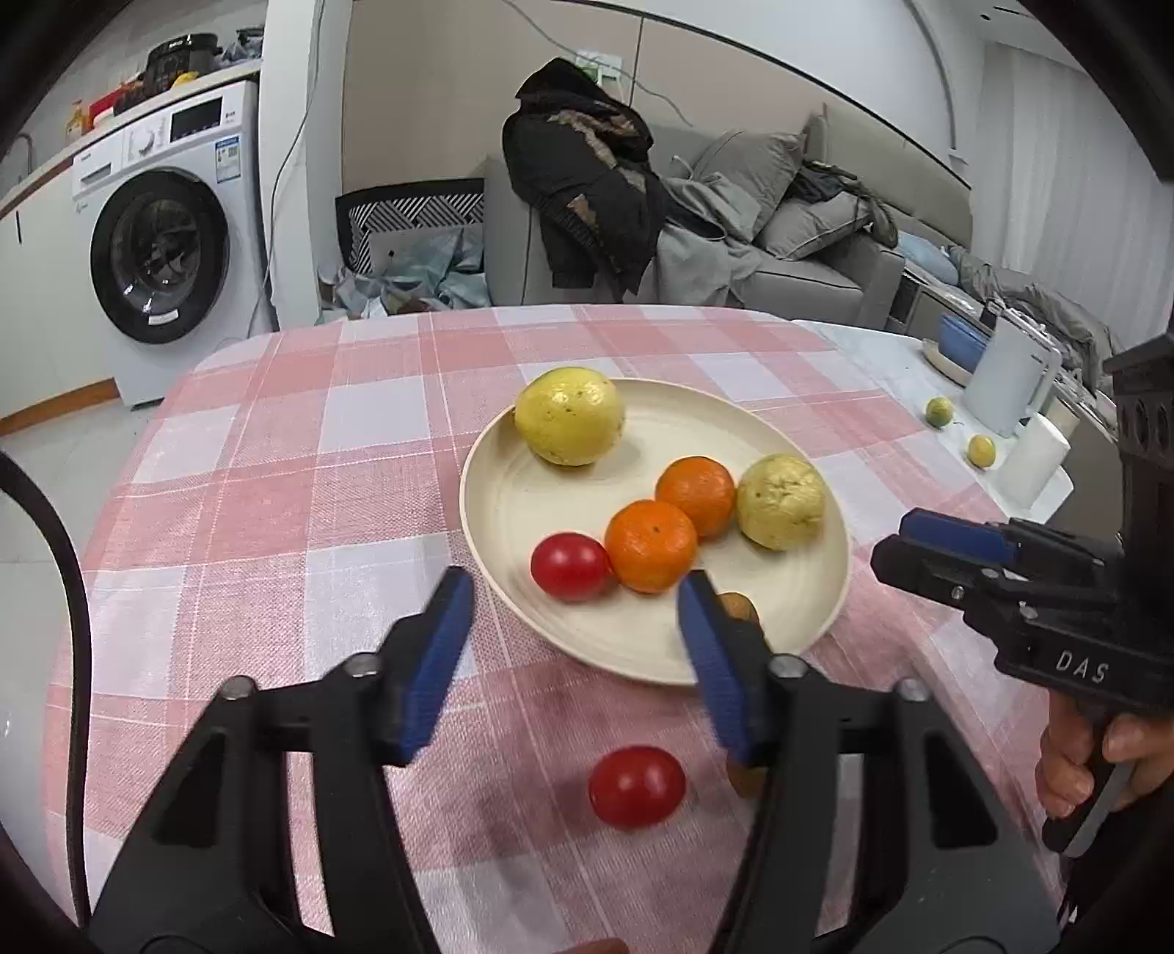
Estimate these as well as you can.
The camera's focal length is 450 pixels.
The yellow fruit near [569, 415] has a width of 0.052 meters.
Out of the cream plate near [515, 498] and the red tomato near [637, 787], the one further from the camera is the cream plate.
